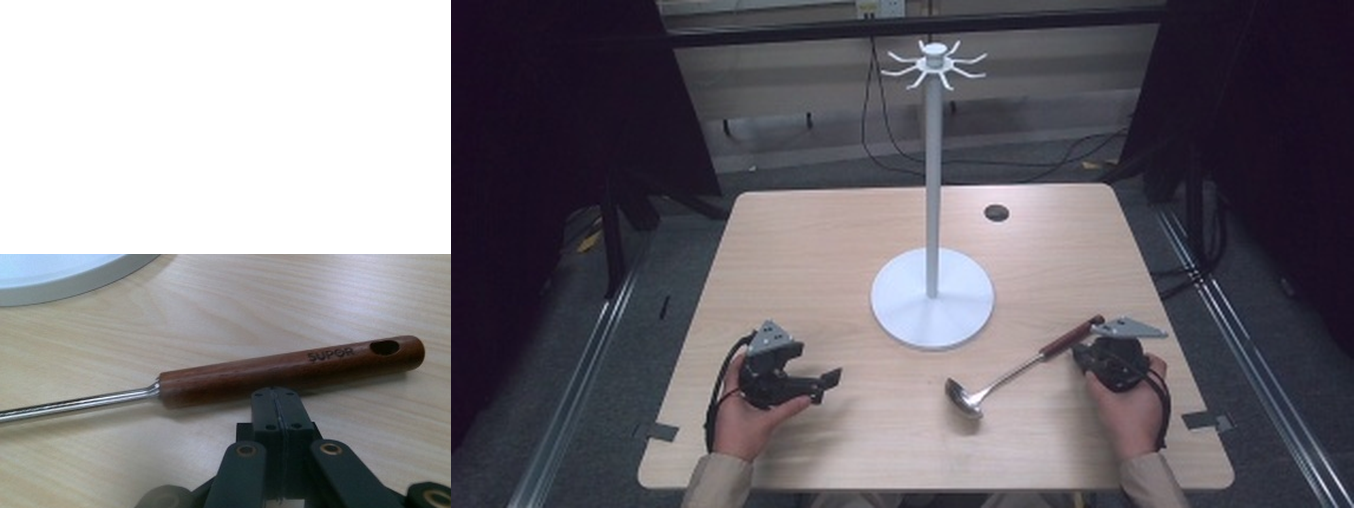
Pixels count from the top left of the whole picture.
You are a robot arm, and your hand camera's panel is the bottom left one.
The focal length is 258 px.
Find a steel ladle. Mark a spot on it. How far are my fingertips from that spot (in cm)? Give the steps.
Where the fingertips would meet: pixel (270, 408), depth ≈ 11.2 cm
Steel ladle: pixel (289, 370), depth ≈ 11.4 cm
Forward = object depth - fingertip depth = 11.4 - 11.2 = 0.2 cm
Right of the fingertips ≈ 0.9 cm
Down from the fingertips ≈ -1.7 cm
Total distance = √(forward² + right² + down²) = √(0.2² + 0.9² + (-1.7)²) = 1.9 cm
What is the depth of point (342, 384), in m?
0.129
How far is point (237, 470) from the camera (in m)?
0.062
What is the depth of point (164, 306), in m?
0.155
